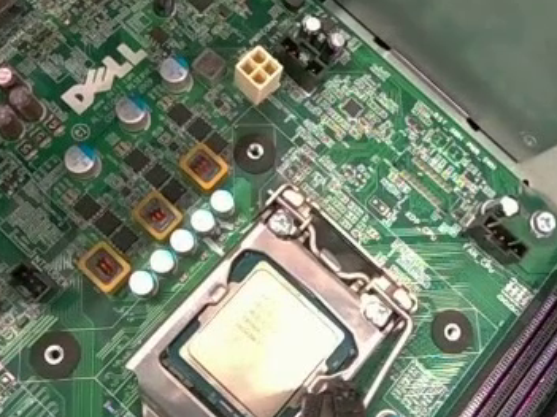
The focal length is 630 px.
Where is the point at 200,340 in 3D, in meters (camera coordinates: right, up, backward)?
(-0.020, -0.034, -0.164)

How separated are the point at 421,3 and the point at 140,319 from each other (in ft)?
0.38

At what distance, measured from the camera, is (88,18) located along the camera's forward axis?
0.604 feet

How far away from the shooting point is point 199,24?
188mm

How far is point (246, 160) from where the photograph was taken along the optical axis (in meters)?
0.18

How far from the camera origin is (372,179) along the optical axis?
7.24 inches

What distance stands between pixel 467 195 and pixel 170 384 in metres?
0.10

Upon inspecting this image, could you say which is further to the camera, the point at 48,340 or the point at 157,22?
the point at 157,22

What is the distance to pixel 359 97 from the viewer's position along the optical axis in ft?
0.62

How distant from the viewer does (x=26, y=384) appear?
0.16 meters

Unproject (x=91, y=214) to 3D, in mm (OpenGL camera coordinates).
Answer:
(-51, -2, -172)

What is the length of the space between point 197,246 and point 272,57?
2.22 inches

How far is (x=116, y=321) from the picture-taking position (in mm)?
168

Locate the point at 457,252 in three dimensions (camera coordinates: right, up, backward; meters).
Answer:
(0.052, -0.013, -0.182)

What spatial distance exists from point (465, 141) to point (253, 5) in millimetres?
78

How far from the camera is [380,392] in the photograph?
0.563 ft

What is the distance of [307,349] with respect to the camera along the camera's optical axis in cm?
16.7

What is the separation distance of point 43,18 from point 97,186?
0.05 m

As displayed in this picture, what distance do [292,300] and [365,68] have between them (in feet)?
0.24

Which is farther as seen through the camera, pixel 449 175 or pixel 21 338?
pixel 449 175
